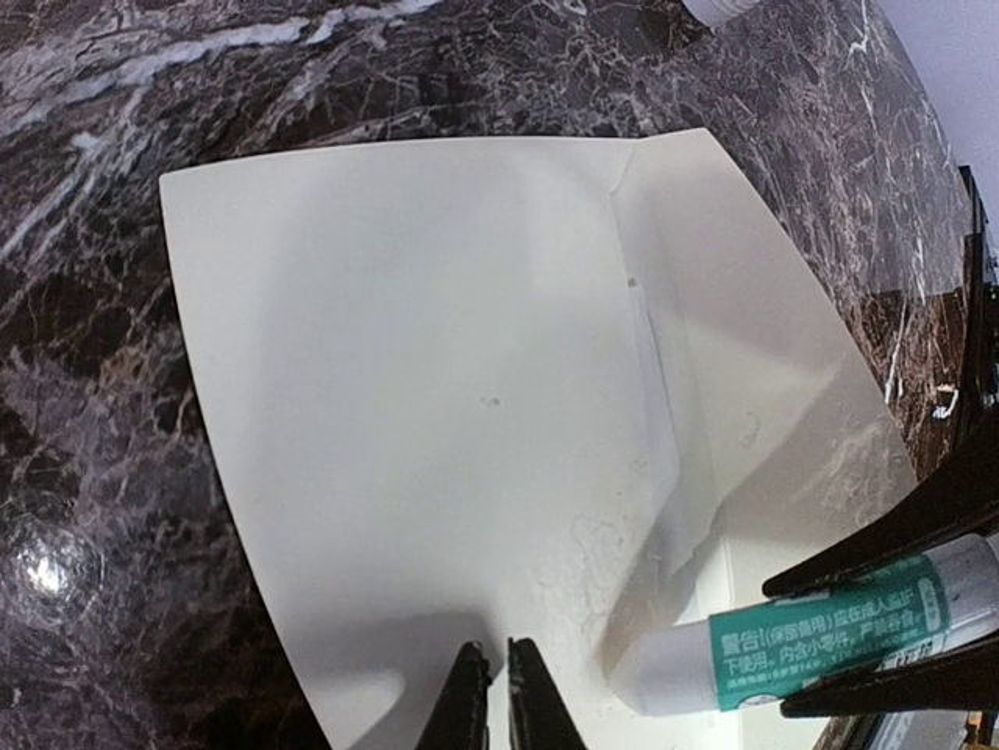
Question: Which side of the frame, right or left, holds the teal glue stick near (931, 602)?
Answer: right

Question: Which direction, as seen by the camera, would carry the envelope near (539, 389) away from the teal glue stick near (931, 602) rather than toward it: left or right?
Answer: left

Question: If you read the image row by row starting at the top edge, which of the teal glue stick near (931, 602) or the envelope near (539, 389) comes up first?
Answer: the envelope

